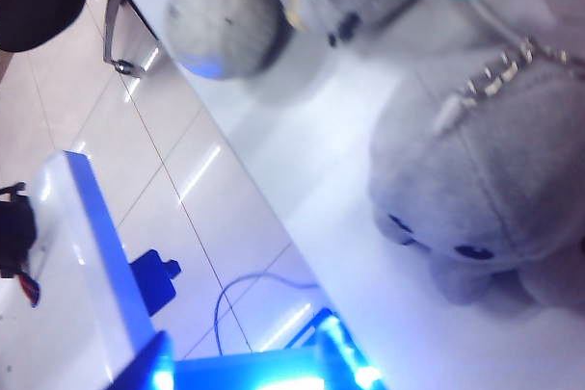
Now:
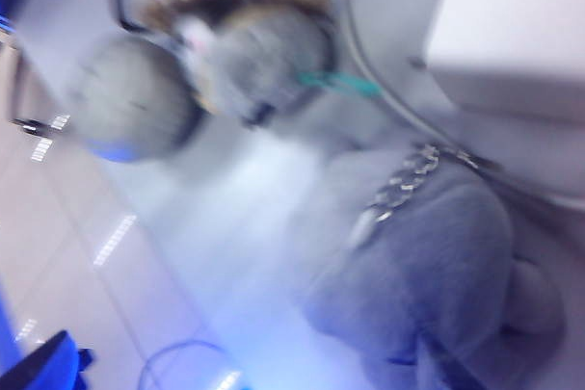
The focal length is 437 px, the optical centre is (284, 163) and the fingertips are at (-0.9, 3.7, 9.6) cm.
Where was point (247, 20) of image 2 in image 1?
out of view
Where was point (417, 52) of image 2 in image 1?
out of view
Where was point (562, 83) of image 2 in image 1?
out of view
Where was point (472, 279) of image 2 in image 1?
[558, 168]
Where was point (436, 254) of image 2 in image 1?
[522, 141]
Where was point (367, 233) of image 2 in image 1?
[453, 116]
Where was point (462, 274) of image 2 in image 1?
[547, 162]
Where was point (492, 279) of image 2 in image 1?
[579, 174]
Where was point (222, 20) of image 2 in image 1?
out of view
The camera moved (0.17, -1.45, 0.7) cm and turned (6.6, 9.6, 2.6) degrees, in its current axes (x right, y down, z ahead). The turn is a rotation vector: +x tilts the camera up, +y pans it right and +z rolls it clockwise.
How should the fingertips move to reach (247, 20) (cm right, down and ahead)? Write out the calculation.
Same point in image 1: out of view, so can't triangulate
Depth ≈ 15.0 cm
Right of the camera = (x - centre x) · depth / focal length = (247 - 284) · 15.0 / 437 = -1.3 cm
Down from the camera = (y - centre y) · depth / focal length = (20 - 163) · 15.0 / 437 = -4.9 cm
From the fingertips = (right, down, depth) - fingertips = (-1.3, -4.9, 15.0) - (-0.9, 3.7, 9.6) = (-0.4, -8.6, 5.4) cm
Between the fingers? no
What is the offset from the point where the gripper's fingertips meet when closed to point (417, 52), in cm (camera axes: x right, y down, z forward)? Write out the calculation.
Same point in image 1: out of view, so can't triangulate
Depth ≈ 17.1 cm
Right of the camera = (x - centre x) · depth / focal length = (417 - 284) · 17.1 / 437 = 5.2 cm
Down from the camera = (y - centre y) · depth / focal length = (52 - 163) · 17.1 / 437 = -4.3 cm
From the fingertips = (right, down, depth) - fingertips = (5.2, -4.3, 17.1) - (-0.9, 3.7, 9.6) = (6.1, -8.0, 7.5) cm
Between the fingers? no
